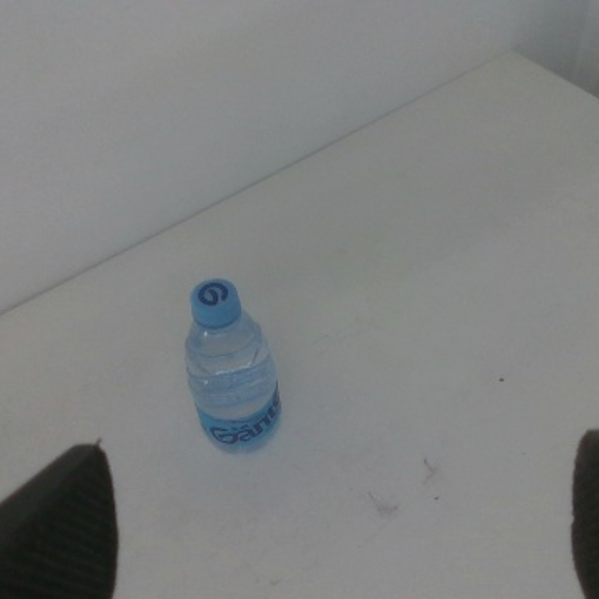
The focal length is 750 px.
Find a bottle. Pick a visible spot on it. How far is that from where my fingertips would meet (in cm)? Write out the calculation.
Where the fingertips would meet: at (342, 496), depth ≈ 11.9 cm
Bottle: at (227, 350), depth ≈ 51.3 cm
Forward = object depth − fingertip depth = 51.3 − 11.9 = 39.4 cm
Right of the fingertips ≈ -6.5 cm
Down from the fingertips ≈ 0.3 cm
Distance = √(forward² + right² + down²) = √(39.4² + (-6.5)² + 0.3²) = 39.9 cm
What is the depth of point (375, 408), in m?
0.62
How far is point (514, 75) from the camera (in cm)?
89.8
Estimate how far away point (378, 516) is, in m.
0.56
